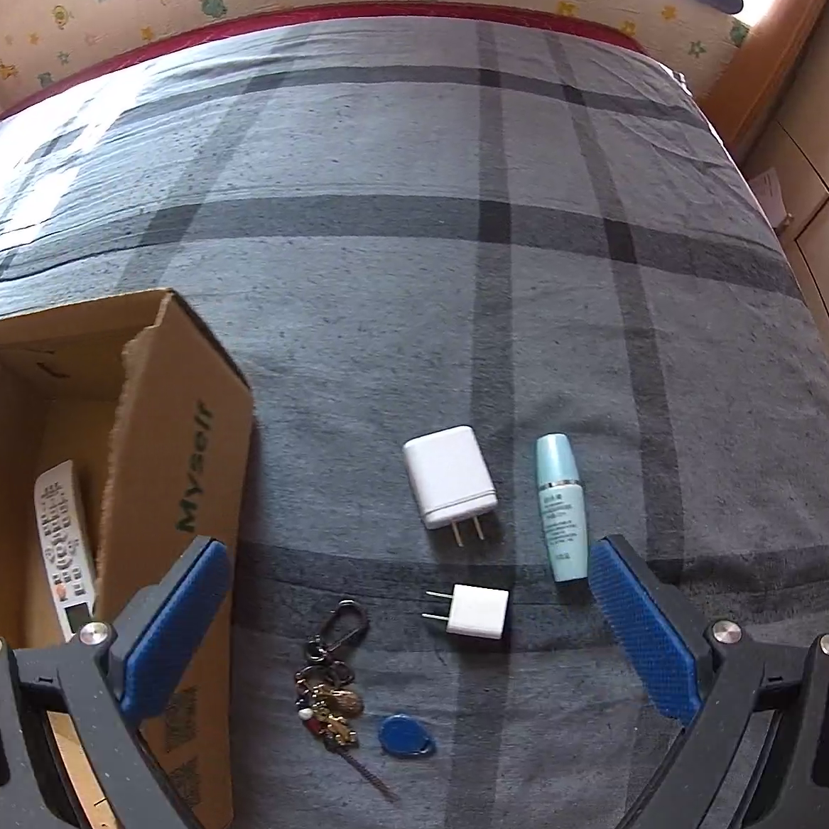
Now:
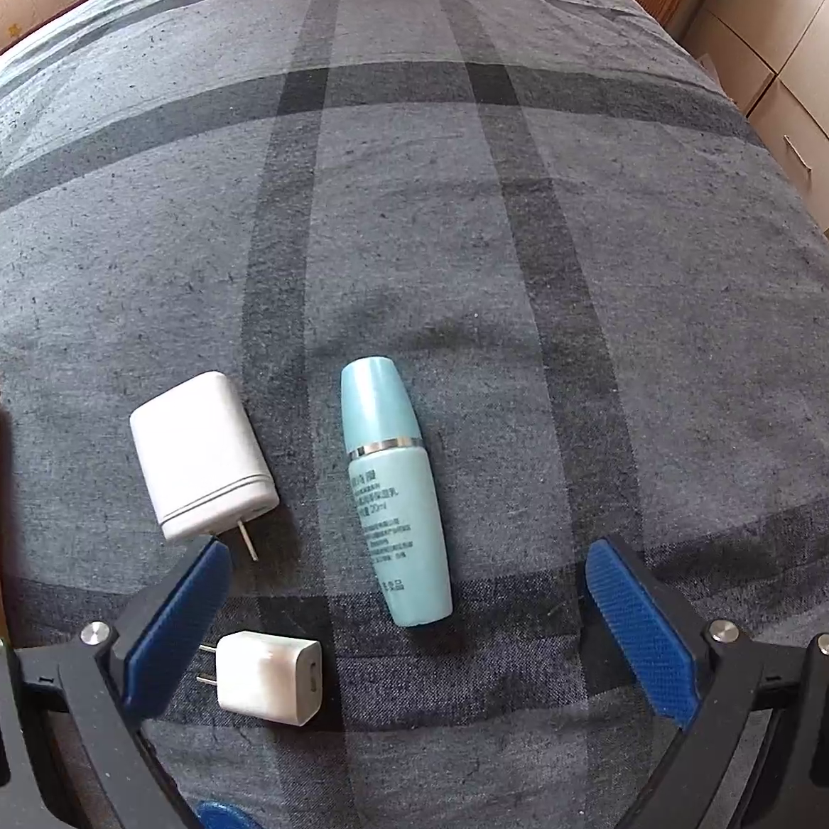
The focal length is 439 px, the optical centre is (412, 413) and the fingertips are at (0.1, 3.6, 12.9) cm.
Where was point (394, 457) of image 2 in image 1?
[569, 489]
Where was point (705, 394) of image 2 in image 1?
[726, 476]
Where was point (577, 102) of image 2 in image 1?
[673, 262]
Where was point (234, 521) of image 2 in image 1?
[471, 515]
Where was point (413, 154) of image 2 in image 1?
[573, 298]
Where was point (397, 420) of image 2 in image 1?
[569, 470]
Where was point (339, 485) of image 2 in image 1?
[528, 503]
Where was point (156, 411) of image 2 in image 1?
[428, 444]
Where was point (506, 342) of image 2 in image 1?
[622, 434]
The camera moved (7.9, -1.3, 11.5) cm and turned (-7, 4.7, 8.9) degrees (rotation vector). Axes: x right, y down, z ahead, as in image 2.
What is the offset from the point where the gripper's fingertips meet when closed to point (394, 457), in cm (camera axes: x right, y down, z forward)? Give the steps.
Match in image 1: (569, 489)
Lens distortion: too large to triangulate
Depth by eye ≈ 13.2 cm
Right of the camera = (x − centre x) × depth ÷ focal length = (394 − 412) × 13.2 ÷ 439 = -0.5 cm
Down from the camera = (y − centre y) × depth ÷ focal length = (457 − 413) × 13.2 ÷ 439 = 1.3 cm
Offset = (right, down, depth) − fingertips = (-0.5, 1.3, 13.2) − (0.1, 3.6, 12.9) = (-0.6, -2.3, 0.3) cm
Would closing now pinch that exact spot? no
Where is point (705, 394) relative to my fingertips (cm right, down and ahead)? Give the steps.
Match in image 1: (726, 476)
Lens distortion: too large to triangulate
Depth by eye ≈ 15.7 cm
Right of the camera ≈ 12.5 cm
Down from the camera ≈ -0.8 cm
Offset = (right, down, depth) − fingertips = (12.5, -0.8, 15.7) − (0.1, 3.6, 12.9) = (12.4, -4.4, 2.8) cm
Would closing now pinch that exact spot? no
